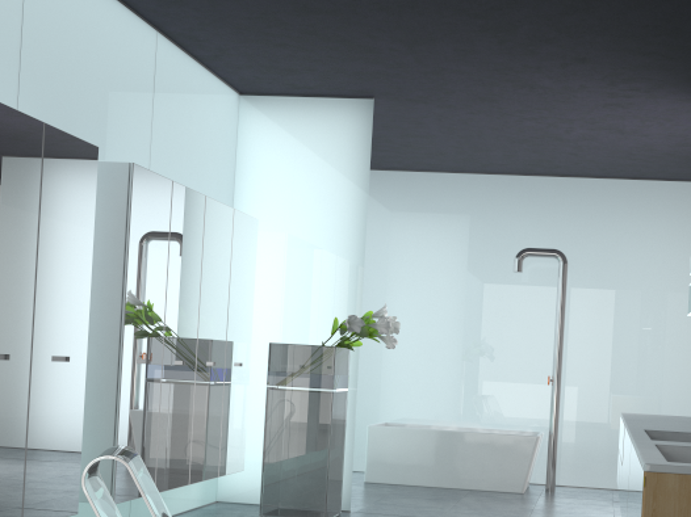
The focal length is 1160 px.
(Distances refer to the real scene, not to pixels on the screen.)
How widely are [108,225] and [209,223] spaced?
1516mm

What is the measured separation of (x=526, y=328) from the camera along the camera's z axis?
1408 centimetres

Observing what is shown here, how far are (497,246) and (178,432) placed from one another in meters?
6.57

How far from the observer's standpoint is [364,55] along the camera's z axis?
9404mm

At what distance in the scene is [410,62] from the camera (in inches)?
374

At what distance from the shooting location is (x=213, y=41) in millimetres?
9355

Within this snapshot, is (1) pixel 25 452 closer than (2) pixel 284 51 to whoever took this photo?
Yes

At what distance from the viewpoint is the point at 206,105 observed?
1025 cm

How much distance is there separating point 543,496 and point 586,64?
537 cm

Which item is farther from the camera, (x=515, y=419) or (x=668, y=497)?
(x=515, y=419)

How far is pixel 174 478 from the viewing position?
860cm

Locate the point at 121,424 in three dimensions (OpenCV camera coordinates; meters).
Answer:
(-1.45, 1.08, 7.67)

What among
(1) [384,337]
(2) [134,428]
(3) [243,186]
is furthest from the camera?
(3) [243,186]

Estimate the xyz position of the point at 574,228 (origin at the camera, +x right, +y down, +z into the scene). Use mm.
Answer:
(2787, -365, 14081)

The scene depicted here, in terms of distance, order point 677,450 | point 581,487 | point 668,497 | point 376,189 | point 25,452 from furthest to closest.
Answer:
point 376,189
point 581,487
point 25,452
point 677,450
point 668,497

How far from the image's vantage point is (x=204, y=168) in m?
10.2

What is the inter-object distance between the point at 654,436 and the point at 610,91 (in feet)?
14.3

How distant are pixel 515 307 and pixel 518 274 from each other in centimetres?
40

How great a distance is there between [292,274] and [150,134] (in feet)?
7.44

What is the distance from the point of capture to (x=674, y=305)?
45.0 ft

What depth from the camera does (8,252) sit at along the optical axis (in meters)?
6.24

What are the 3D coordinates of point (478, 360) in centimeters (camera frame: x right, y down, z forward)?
(163, 124, 1418)

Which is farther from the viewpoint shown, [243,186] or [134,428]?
[243,186]
